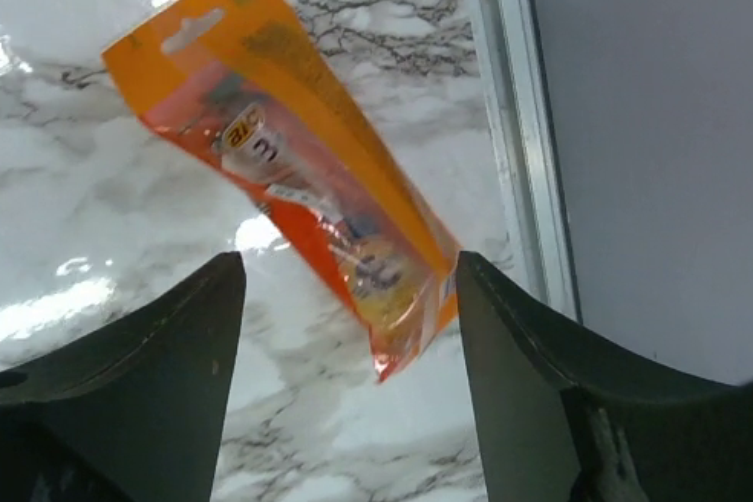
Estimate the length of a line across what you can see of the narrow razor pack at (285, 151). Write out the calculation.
Actual size ≈ 16.4 cm
Edge pixels: (169, 6), (433, 336)
Size in pixels = sqrt((433 - 169)^2 + (336 - 6)^2) = 423 px
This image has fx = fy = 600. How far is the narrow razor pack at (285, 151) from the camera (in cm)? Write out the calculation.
Distance = focal length * actual size / size in pixels = 600 * 16.4 / 423 = 23.3 cm
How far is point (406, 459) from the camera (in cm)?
29.8
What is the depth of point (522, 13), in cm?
26.0
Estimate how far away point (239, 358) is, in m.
0.262
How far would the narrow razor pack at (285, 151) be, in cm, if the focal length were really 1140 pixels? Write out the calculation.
Distance = focal length * actual size / size in pixels = 1140 * 16.4 / 423 = 44.2 cm
